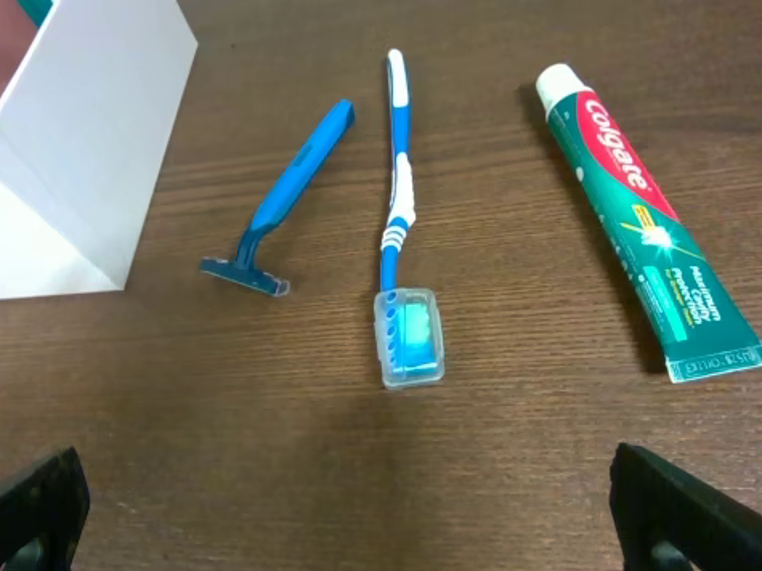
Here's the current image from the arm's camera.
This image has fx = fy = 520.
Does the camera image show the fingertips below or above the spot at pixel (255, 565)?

above

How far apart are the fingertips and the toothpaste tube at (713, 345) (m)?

approximately 0.144 m

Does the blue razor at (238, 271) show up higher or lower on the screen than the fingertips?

higher

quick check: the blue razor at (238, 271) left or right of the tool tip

left

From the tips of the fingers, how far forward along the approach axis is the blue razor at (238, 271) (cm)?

approximately 14.1 cm

